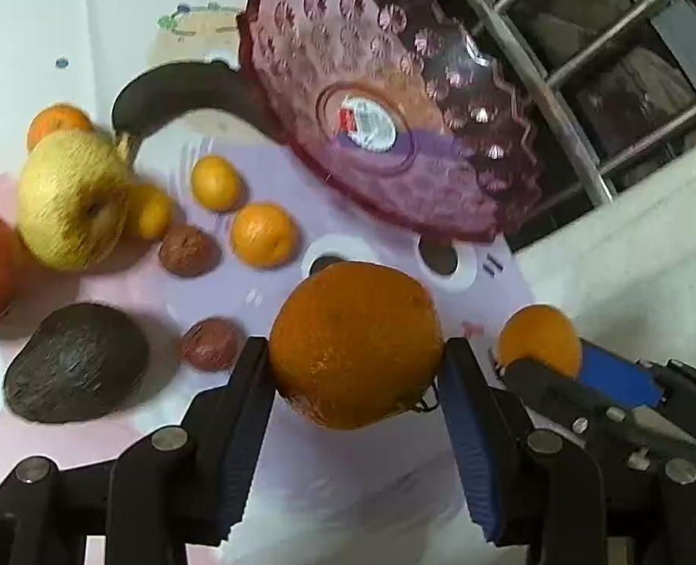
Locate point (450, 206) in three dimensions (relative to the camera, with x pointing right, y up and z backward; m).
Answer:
(0.079, 0.058, -0.357)

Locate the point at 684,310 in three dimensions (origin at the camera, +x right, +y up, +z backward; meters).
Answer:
(0.256, -0.029, -0.296)

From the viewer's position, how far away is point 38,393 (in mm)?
181

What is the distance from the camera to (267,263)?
28.6 centimetres

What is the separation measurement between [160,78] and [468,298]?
290mm

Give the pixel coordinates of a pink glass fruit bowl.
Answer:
[392,111]

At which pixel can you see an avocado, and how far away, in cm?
[77,362], 18.9 cm

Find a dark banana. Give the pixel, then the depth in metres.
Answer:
(177, 94), 0.289 metres

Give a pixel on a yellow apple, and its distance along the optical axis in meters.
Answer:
[74, 199], 0.194 meters

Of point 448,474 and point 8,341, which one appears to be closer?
point 8,341

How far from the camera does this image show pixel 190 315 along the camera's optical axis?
27.2 cm

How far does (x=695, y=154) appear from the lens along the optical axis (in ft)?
0.887

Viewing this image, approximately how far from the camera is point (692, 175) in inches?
10.76

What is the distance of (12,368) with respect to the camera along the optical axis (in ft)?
0.604

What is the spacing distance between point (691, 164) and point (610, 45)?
210mm

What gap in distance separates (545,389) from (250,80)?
231 mm

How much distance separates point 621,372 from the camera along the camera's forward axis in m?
0.183

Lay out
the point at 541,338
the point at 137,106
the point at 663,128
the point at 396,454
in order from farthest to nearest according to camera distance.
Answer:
the point at 663,128, the point at 396,454, the point at 137,106, the point at 541,338

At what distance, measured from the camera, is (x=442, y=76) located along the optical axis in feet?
1.395

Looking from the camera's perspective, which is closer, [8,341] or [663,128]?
[8,341]

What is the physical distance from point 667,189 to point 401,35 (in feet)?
0.925
